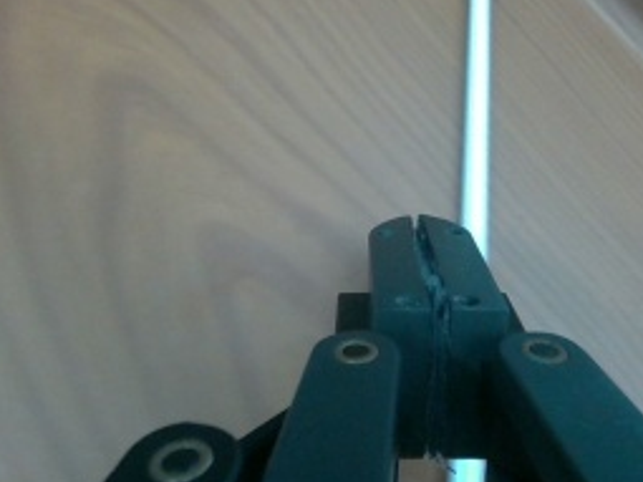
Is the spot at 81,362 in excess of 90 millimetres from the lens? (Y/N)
Y.

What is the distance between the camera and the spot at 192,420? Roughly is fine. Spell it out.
One hundred twenty-one millimetres.

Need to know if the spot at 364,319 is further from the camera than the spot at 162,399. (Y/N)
N.

